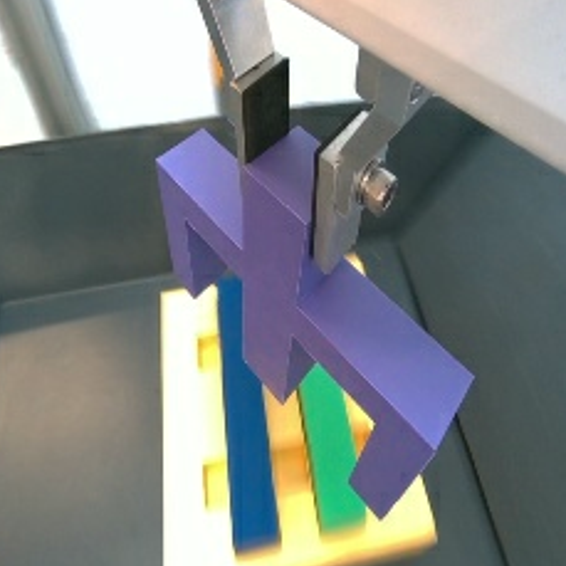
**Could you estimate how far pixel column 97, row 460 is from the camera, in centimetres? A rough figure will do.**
40 cm.

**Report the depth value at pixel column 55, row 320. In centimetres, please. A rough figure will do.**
47 cm.

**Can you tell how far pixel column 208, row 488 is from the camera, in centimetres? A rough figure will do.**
36 cm.

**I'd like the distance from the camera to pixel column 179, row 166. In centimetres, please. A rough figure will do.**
19 cm.

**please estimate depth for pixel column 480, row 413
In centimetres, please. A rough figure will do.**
40 cm.

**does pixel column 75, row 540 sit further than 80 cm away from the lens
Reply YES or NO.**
NO.

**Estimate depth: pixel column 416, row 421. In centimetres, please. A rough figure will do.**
14 cm.

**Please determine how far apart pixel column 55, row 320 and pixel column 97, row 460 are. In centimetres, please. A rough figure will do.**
16 cm.

